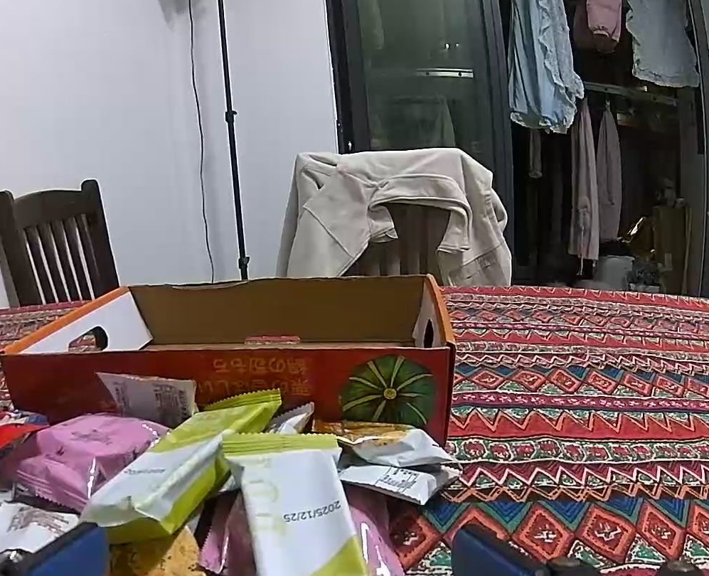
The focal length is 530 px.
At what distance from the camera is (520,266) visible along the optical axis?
3.358 metres

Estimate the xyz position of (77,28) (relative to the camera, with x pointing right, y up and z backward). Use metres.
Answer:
(-0.712, 0.767, -1.198)

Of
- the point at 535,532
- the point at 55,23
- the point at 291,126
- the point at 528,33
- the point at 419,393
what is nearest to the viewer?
the point at 535,532

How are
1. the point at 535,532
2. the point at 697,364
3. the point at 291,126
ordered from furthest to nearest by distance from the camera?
the point at 291,126 > the point at 697,364 > the point at 535,532

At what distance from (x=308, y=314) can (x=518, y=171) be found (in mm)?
2899

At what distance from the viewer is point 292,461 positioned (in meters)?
0.225

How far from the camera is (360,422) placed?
31.3cm

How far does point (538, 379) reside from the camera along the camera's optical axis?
43.8cm

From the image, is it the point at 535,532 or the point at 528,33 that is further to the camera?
the point at 528,33

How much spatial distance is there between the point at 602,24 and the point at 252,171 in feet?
6.373

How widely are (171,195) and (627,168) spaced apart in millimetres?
3017

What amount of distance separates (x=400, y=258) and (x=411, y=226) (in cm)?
8.7

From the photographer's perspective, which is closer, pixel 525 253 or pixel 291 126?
pixel 291 126

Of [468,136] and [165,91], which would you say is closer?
[165,91]

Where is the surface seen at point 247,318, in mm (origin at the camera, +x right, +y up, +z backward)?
(-111, -31, -545)

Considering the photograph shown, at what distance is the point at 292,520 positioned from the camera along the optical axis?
0.644 ft

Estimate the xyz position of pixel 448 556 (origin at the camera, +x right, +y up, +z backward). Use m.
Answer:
(0.048, -0.124, -0.224)

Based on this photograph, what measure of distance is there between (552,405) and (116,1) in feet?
5.537

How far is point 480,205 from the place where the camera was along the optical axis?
126.3 cm

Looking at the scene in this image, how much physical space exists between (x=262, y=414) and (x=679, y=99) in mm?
4115

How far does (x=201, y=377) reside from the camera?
31.8 centimetres

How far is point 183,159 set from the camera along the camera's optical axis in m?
1.796

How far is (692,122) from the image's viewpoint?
317.4 cm
